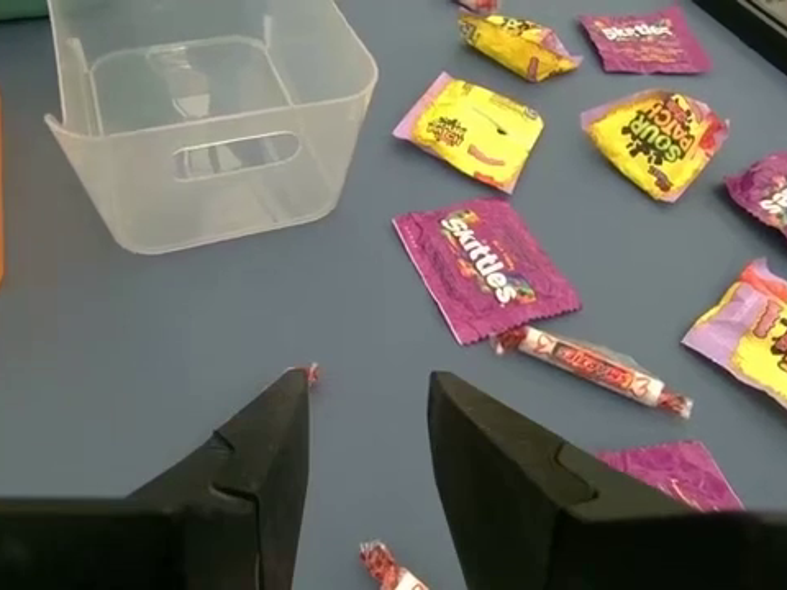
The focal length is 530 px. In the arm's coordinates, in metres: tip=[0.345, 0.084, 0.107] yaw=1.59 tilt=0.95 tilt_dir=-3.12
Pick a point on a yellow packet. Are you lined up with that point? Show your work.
Yellow packet: pixel (477, 130)
Where the gripper would land if lowered vertically: (350, 514)
Error right in the image ≈ 0.084 m
Error up in the image ≈ 0.222 m
Image right, in the arm's axes = (cos(yaw), sin(yaw)) = (cos(1.59), sin(1.59)) = (-0.019, 1.000)
Image up, in the arm's axes = (-sin(yaw), cos(yaw)) = (-1.000, -0.019)
Move = error right × image right + error up × image up = 0.084 × (-0.019, 1.000) + 0.222 × (-1.000, -0.019) = (-0.224, 0.080) m
New position = tip + move = (0.345, 0.084) + (-0.224, 0.080) = (0.121, 0.164) m
Distance to move = √((-0.224)² + 0.080²) = 0.238 m
Lined up (within 0.02 m)? 0.238 ≥ 0.02, so no
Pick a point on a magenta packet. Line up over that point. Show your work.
Magenta packet: pixel (495, 284)
Where the gripper would land if lowered vertically: (350, 514)
Error right in the image ≈ 0.077 m
Error up in the image ≈ 0.112 m
Image right, in the arm's axes = (cos(yaw), sin(yaw)) = (cos(1.59), sin(1.59)) = (-0.019, 1.000)
Image up, in the arm's axes = (-sin(yaw), cos(yaw)) = (-1.000, -0.019)
Move = error right × image right + error up × image up = 0.077 × (-0.019, 1.000) + 0.112 × (-1.000, -0.019) = (-0.113, 0.075) m
New position = tip + move = (0.345, 0.084) + (-0.113, 0.075) = (0.232, 0.159) m
Distance to move = √((-0.113)² + 0.075²) = 0.136 m
Lined up before the move (within 0.02 m)? 0.136 ≥ 0.02, so no
